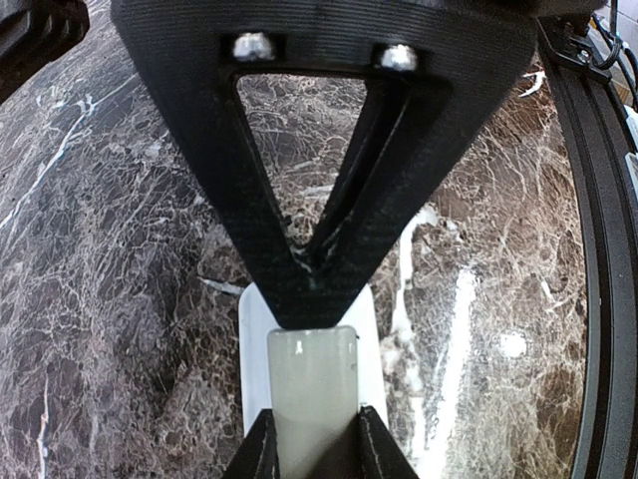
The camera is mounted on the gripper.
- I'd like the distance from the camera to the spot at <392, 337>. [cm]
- Depth: 12.8 centimeters.
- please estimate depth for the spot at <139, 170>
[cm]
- Its depth is about 17.4 centimeters.
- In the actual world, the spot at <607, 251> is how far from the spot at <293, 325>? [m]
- Just about 0.176 meters.
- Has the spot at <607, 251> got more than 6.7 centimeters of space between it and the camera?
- Yes.
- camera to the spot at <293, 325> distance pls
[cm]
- It's roughly 8.2 centimeters from the lens.
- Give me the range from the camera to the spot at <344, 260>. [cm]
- Depth: 7.2 centimeters.
